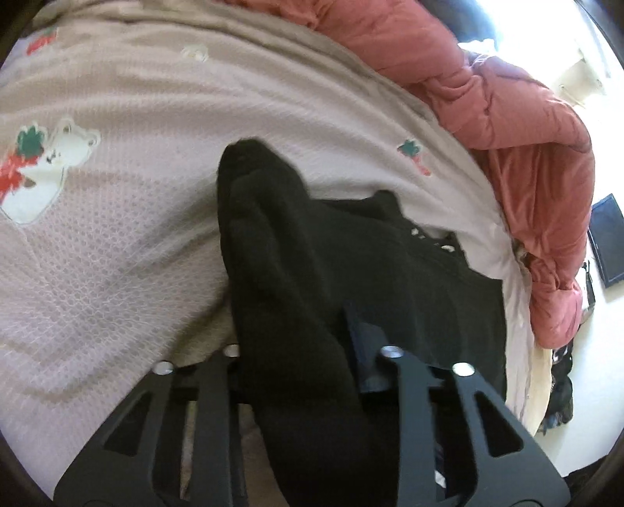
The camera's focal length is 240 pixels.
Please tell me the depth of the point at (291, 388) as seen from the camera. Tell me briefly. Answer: The distance between the lens and the point at (291, 388) is 7.0 centimetres.
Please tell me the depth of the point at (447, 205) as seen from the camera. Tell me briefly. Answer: The distance between the lens and the point at (447, 205) is 29.9 centimetres.
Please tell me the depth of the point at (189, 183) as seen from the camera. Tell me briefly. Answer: The distance between the lens and the point at (189, 183) is 12.9 centimetres.
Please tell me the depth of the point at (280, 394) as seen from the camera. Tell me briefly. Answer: The distance between the lens and the point at (280, 394) is 7.1 centimetres.
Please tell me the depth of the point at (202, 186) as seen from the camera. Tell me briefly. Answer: The distance between the lens and the point at (202, 186) is 13.3 centimetres.
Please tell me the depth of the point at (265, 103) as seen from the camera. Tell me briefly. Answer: The distance between the lens and the point at (265, 103) is 17.5 centimetres.
